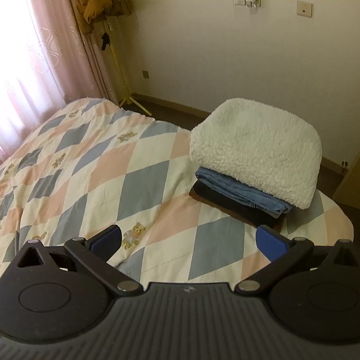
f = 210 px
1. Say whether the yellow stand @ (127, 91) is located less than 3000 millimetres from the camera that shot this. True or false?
true
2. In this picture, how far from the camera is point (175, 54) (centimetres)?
146.9 centimetres
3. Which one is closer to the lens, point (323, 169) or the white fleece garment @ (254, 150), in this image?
the white fleece garment @ (254, 150)
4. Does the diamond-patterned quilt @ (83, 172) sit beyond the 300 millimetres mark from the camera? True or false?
true
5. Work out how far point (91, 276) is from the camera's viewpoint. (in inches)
2.8 inches
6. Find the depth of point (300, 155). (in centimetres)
36.3 centimetres
